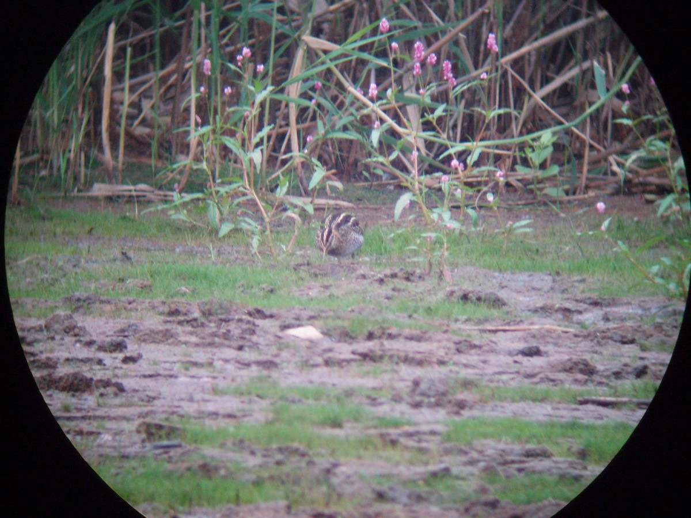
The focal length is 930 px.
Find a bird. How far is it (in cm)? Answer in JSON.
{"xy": [339, 235], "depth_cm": 232.1}
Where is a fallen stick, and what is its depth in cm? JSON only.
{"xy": [515, 328], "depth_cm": 203.6}
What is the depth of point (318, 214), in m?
2.447
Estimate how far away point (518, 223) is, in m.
2.316
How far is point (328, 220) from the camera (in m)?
2.361
